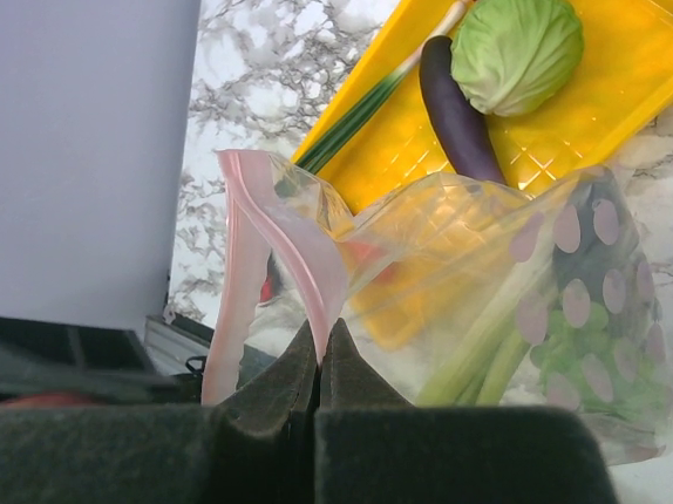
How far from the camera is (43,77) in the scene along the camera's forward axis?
67.0 cm

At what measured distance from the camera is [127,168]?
0.779m

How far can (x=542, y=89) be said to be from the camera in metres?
0.366

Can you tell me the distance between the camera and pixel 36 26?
65.6 cm

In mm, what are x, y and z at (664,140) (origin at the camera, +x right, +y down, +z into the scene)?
(256, -88, 353)

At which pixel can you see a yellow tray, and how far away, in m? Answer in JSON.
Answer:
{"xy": [659, 65], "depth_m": 0.355}

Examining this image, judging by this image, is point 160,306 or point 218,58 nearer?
point 218,58

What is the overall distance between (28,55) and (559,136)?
697mm

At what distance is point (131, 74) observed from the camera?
30.03 inches

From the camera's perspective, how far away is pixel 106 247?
2.533ft

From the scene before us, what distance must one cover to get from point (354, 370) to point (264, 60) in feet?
2.138

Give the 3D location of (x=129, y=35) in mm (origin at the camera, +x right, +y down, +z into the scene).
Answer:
(-334, -349, 752)

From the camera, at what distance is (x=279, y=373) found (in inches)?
3.75

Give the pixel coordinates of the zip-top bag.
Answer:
[494,286]

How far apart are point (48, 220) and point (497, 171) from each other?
2.131ft

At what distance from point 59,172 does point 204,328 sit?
1.059ft

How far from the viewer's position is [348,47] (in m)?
0.564

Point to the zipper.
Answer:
[306, 252]

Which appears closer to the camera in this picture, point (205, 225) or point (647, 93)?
point (647, 93)

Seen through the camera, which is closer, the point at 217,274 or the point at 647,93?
the point at 647,93
